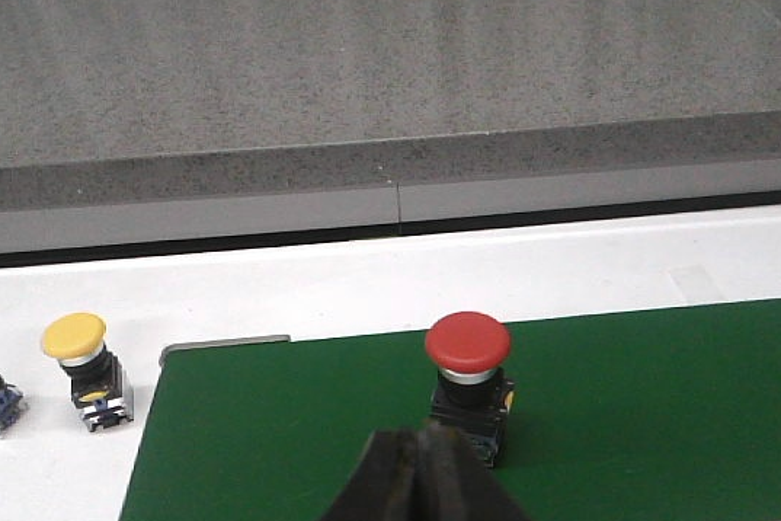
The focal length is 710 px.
If the yellow button located at (73, 336) and the red-capped button located at (467, 344) were packed in a box in reverse order from how the photo shows them, which side would the red-capped button located at (467, 344) be on, right or left?
[A] right
[B] left

B

Select true or false: the yellow button located at (73, 336) is to the right of the red-capped button located at (467, 344).
[A] false
[B] true

A

